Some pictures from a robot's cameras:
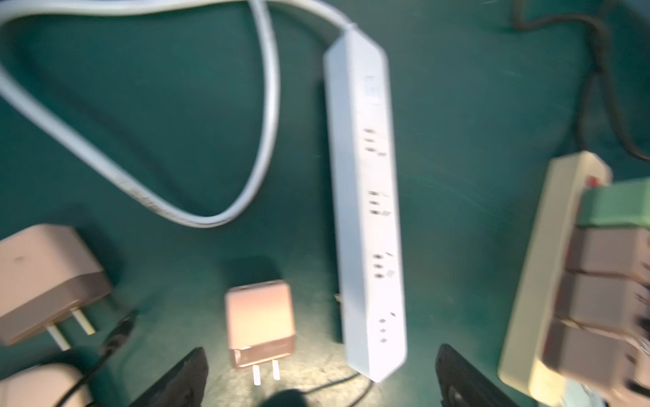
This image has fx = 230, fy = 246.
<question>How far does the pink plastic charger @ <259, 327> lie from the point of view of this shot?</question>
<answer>The camera sees the pink plastic charger @ <259, 327> at a depth of 5.7 inches.</answer>
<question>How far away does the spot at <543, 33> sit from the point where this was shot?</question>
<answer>The depth of the spot at <543, 33> is 10.6 inches.</answer>
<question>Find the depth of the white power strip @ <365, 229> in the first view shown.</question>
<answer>Relative to the camera, the white power strip @ <365, 229> in the first view shown sits at a depth of 6.2 inches.</answer>
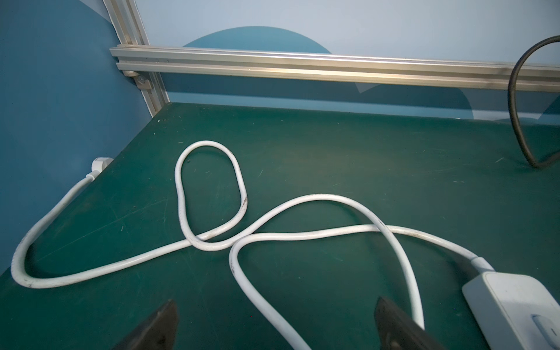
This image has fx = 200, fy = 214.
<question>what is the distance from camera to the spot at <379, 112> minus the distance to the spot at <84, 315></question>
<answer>The spot at <379, 112> is farther from the camera than the spot at <84, 315> by 9.3 inches.</answer>
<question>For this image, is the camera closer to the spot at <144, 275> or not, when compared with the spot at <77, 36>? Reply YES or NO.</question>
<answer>YES</answer>
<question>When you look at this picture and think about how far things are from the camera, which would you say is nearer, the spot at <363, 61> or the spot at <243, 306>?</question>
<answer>In this photo, of the spot at <363, 61> and the spot at <243, 306>, the one closer to the camera is the spot at <243, 306>.</answer>
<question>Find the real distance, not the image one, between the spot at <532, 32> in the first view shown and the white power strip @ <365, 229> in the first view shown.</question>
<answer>The 3D distance between the spot at <532, 32> in the first view shown and the white power strip @ <365, 229> in the first view shown comes to 12.5 inches.</answer>
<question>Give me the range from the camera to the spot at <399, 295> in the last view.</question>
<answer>The camera is separated from the spot at <399, 295> in the last view by 6.3 inches.</answer>
